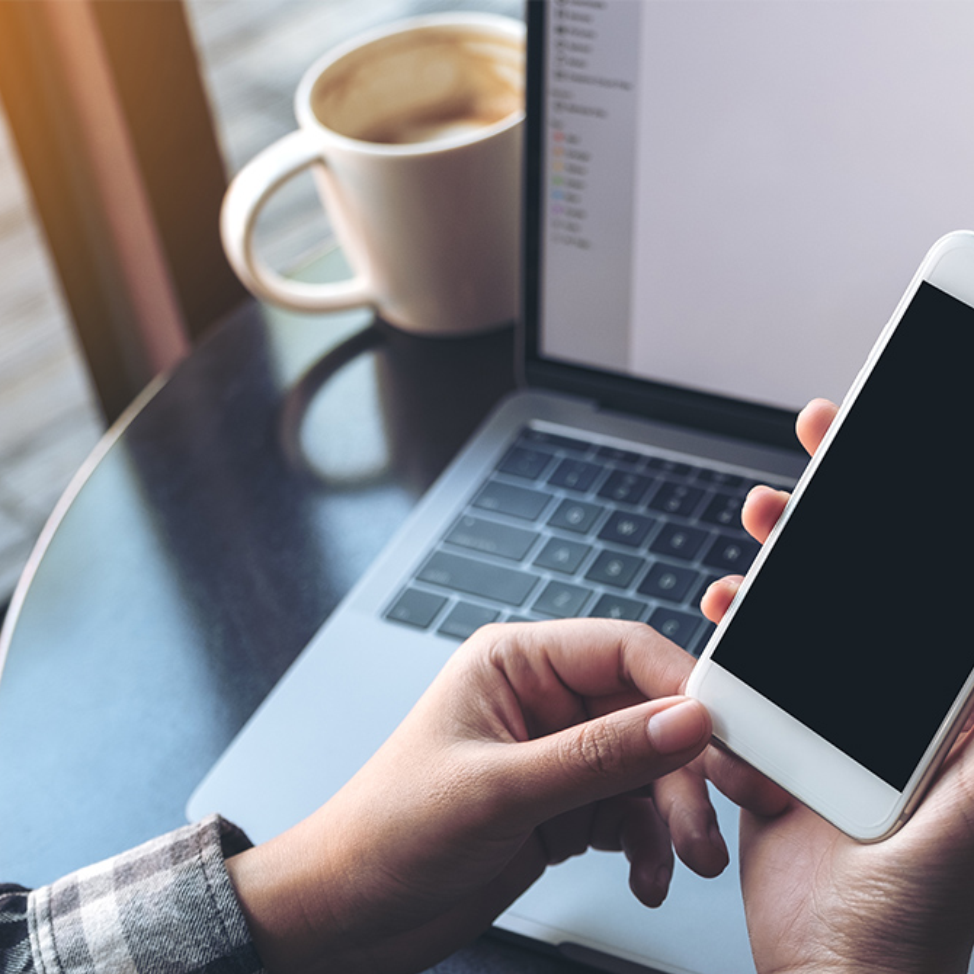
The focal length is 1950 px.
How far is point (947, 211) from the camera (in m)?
0.57
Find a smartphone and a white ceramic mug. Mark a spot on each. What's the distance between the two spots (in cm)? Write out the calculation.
Smartphone: pixel (922, 531), depth ≈ 47.3 cm
White ceramic mug: pixel (403, 175), depth ≈ 64.8 cm
Gap across the image ≈ 18.7 cm
Depth gap = 64.8 - 47.3 = 17.5 cm
Straight-line distance = √(gap across the image² + depth gap²) = √(18.7² + 17.5²) = 25.6 cm
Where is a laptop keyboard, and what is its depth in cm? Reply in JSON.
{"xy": [685, 532], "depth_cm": 60.8}
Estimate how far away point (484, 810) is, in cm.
47.9
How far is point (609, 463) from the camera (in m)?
0.64
